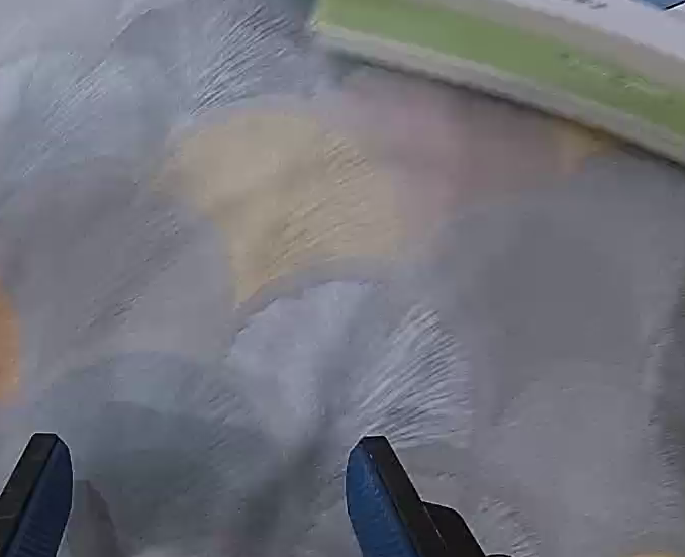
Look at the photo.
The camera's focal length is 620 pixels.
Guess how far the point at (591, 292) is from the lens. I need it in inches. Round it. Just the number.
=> 6
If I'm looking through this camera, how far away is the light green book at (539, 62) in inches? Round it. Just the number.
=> 6
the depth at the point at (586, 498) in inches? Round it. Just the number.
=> 5
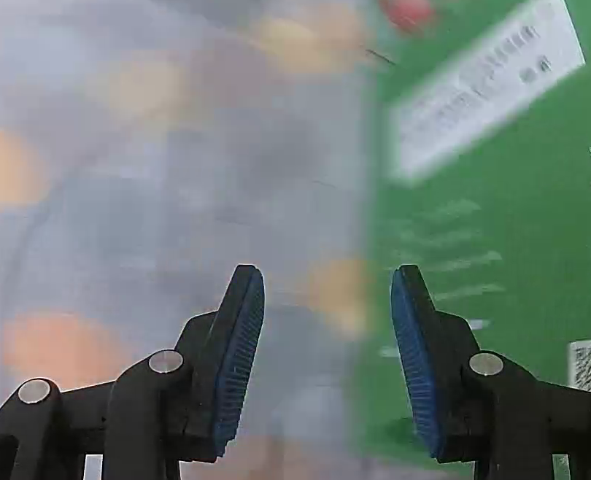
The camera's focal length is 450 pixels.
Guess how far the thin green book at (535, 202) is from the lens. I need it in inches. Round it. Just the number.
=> 6
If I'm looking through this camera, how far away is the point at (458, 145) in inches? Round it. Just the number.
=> 8
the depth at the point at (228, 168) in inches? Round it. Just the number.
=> 8
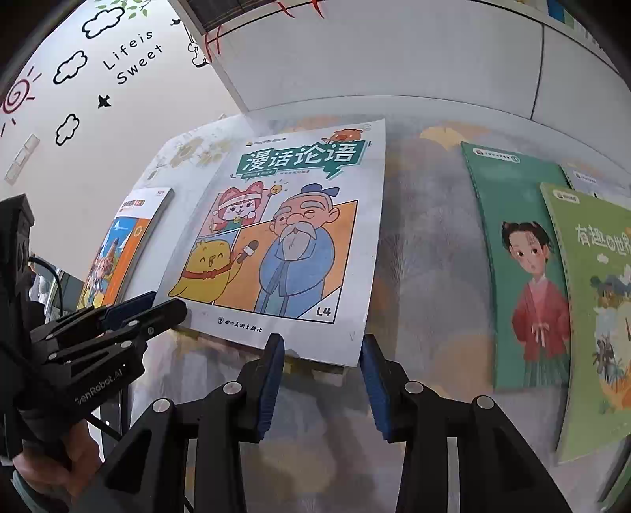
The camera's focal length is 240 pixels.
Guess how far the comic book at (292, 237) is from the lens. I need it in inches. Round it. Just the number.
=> 7
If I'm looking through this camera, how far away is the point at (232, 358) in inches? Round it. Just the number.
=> 7
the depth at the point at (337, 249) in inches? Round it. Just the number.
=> 6
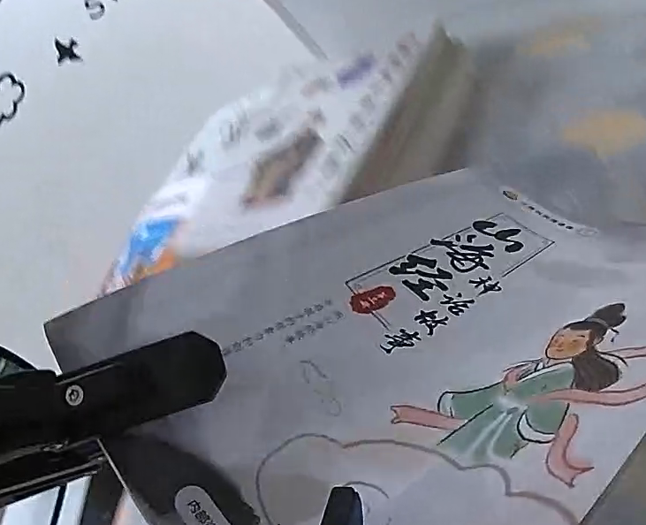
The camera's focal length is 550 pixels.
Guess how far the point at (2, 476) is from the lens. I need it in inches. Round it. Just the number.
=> 6
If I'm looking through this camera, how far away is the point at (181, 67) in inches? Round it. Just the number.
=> 68
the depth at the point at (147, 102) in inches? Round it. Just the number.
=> 65
